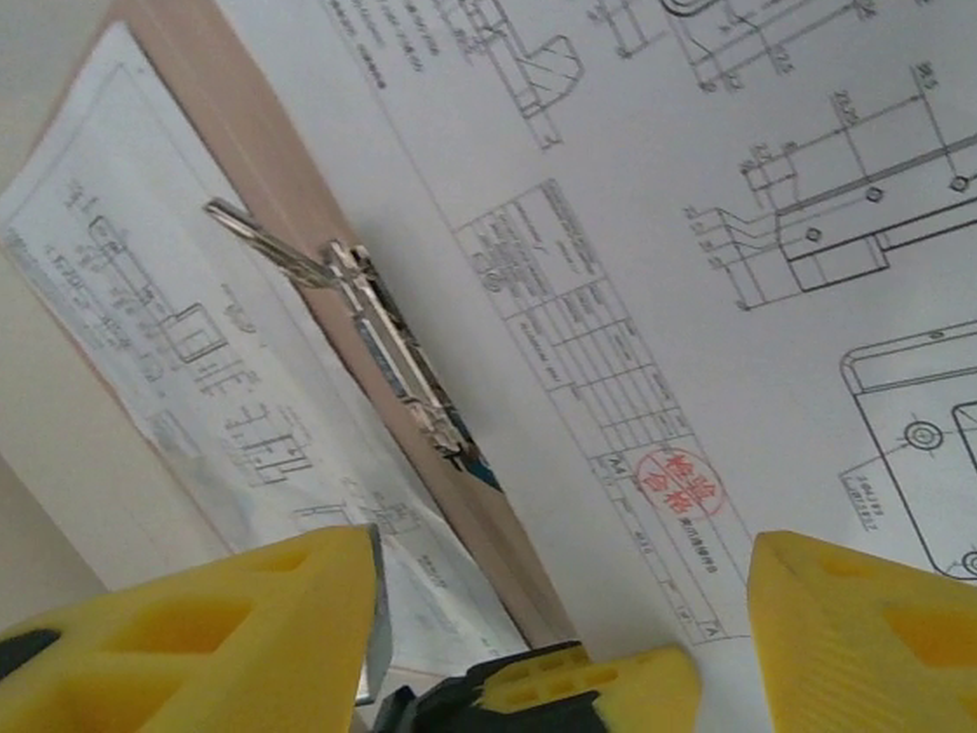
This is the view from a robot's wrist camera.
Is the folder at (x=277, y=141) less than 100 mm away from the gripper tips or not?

no

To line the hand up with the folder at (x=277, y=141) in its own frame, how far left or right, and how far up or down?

left by 85 mm and up by 27 mm

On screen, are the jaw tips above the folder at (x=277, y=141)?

no

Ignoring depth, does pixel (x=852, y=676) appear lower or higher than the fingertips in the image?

lower

